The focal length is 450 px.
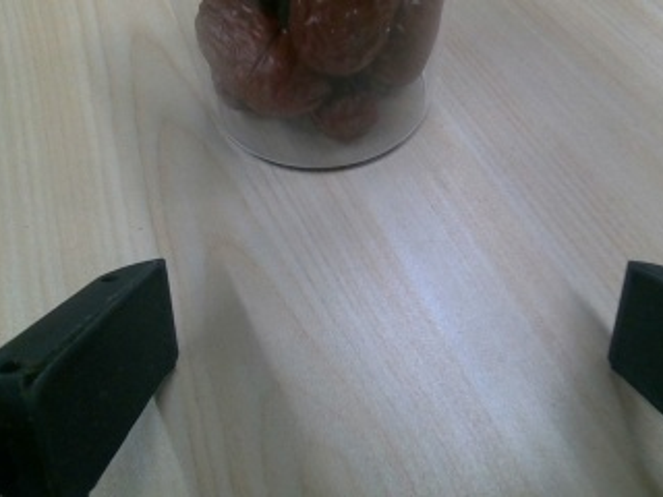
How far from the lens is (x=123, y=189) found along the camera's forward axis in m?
0.118

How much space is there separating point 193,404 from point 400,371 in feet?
0.141

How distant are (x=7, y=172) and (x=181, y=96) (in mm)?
50

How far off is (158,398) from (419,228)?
0.069m

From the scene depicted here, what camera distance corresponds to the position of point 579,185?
114mm

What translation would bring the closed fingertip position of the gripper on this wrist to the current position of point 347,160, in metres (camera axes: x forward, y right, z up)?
(0.005, -0.010, 0.029)

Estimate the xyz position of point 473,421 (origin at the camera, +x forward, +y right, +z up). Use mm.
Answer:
(89, 29, -35)

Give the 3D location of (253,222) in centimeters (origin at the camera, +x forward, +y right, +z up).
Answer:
(11.2, -1.9, 0.6)

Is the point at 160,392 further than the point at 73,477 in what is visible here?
Yes

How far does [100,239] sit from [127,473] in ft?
0.177

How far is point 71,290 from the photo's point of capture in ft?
0.346

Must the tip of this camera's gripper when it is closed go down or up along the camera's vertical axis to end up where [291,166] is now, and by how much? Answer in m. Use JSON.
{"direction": "up", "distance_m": 0.028}

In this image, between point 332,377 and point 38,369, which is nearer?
point 38,369

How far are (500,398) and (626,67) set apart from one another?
0.362 ft

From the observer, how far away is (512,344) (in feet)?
0.314

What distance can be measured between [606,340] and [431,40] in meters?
0.078

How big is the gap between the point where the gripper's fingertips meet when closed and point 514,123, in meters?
0.057

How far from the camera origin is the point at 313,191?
11.6cm

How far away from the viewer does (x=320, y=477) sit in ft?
0.281

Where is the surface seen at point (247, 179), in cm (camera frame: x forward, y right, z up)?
(11.8, -2.2, 1.8)

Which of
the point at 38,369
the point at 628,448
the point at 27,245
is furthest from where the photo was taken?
the point at 27,245

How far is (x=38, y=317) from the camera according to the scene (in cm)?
10.2

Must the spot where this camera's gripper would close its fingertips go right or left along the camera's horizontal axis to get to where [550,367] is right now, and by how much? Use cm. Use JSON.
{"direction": "right", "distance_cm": 3.2}

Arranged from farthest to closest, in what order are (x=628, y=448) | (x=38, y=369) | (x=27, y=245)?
(x=27, y=245)
(x=628, y=448)
(x=38, y=369)

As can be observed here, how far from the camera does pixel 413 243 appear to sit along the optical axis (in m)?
0.108

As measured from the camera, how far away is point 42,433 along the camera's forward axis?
0.054 m

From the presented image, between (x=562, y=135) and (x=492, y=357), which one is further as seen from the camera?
(x=562, y=135)
